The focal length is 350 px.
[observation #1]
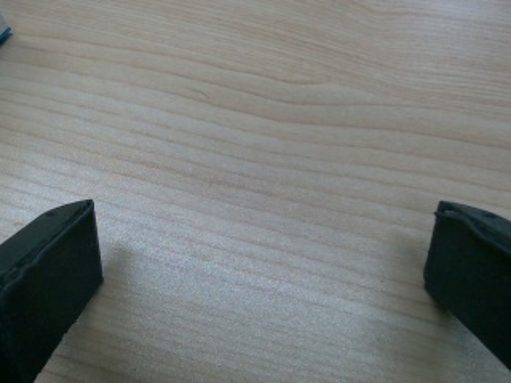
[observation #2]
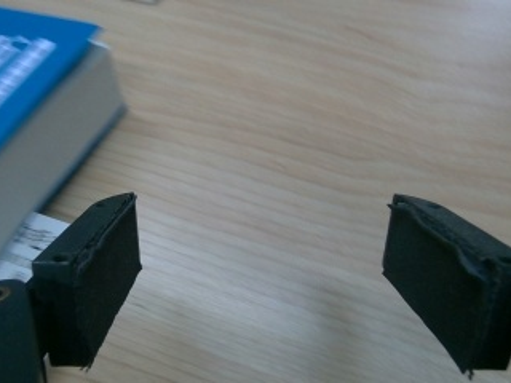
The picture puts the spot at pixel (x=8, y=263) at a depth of 4.8 inches.
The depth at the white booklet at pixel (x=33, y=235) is 5.0 inches.
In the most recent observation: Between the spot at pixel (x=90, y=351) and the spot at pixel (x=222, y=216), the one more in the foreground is the spot at pixel (x=90, y=351).
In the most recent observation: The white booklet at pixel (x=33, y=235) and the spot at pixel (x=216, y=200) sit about 2.9 inches from each other.
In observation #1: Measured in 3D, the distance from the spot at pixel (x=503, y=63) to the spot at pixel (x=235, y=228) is 4.9 inches.
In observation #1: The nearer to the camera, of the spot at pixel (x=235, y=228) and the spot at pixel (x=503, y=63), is the spot at pixel (x=235, y=228).
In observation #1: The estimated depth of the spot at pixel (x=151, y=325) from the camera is 3.5 inches.
